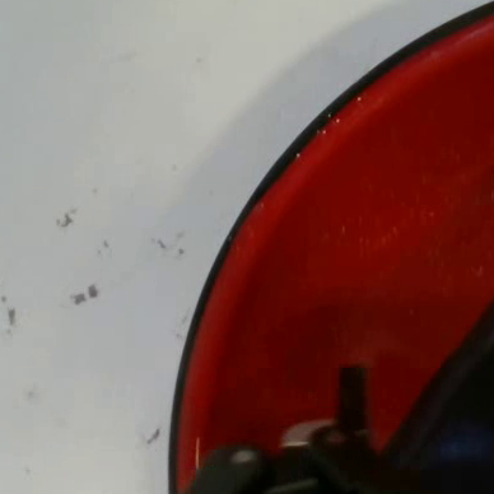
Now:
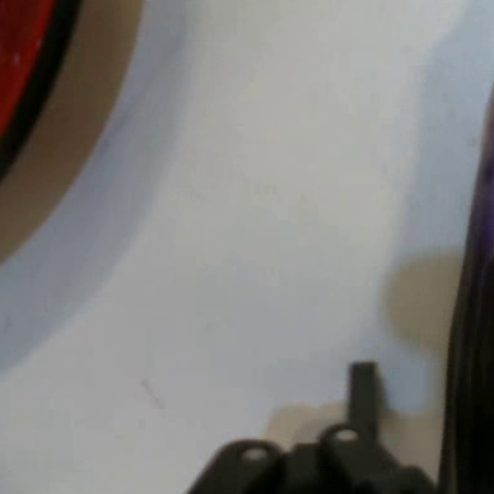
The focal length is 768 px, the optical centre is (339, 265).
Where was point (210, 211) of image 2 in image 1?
out of view
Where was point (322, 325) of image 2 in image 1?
out of view
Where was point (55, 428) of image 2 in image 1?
out of view
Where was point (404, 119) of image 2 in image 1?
out of view
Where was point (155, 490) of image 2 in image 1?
out of view
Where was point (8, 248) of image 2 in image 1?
out of view
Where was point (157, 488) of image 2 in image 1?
out of view
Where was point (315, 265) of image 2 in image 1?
out of view
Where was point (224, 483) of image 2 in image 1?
on the gripper
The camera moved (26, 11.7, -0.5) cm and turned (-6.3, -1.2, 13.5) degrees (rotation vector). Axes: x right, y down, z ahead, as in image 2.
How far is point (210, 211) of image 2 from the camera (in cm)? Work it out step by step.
Same point in image 1: out of view, so can't triangulate
Depth: about 20.9 cm
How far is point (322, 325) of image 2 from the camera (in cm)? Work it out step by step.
Same point in image 1: out of view, so can't triangulate
Depth: about 20.7 cm
